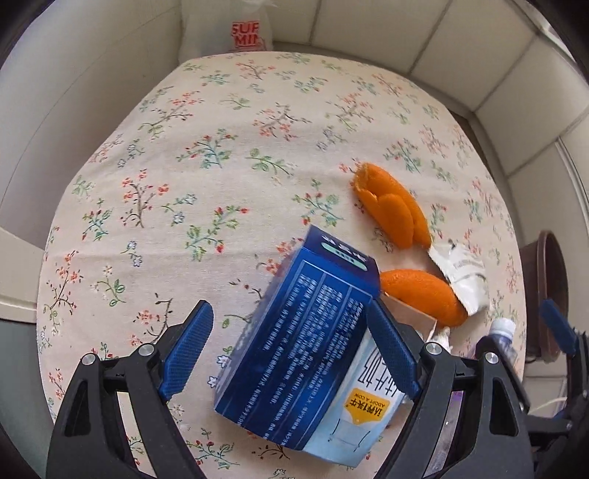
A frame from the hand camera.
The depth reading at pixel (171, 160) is 177 millimetres.
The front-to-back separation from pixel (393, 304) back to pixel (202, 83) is 85 millimetres.
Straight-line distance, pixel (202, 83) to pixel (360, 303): 294 millimetres.
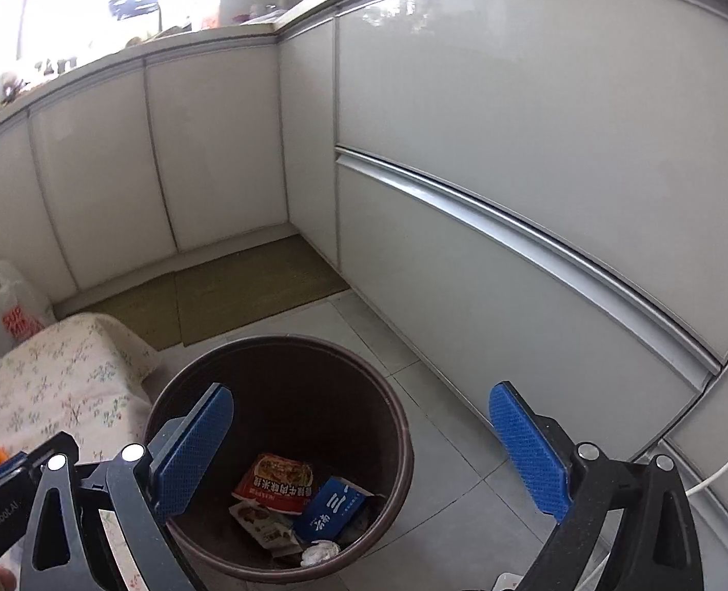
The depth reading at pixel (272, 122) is 855 millimetres.
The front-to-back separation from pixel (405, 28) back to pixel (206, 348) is 370 millimetres.
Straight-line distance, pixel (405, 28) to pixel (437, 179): 243 millimetres.
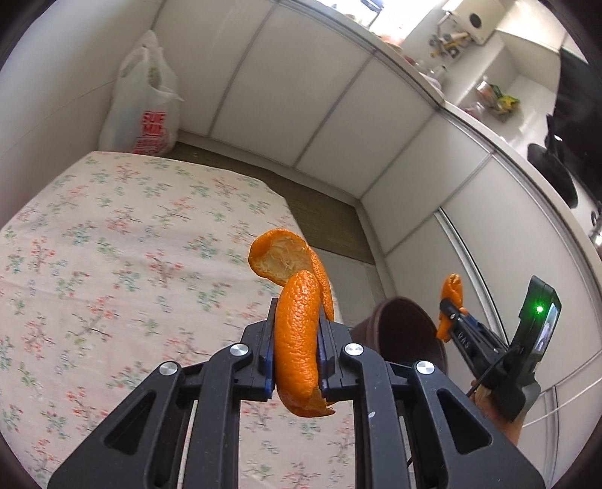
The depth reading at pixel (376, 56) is 615 millimetres.
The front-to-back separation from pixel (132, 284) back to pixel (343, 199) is 959 millimetres.
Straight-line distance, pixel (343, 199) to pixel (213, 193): 901 millimetres.
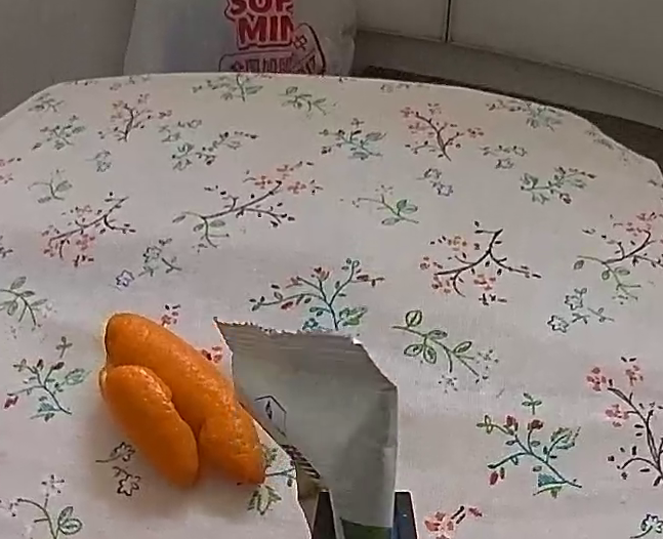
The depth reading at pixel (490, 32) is 852 millimetres.
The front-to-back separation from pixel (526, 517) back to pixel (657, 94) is 608 millimetres.
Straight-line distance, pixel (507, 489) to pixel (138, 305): 181 millimetres.
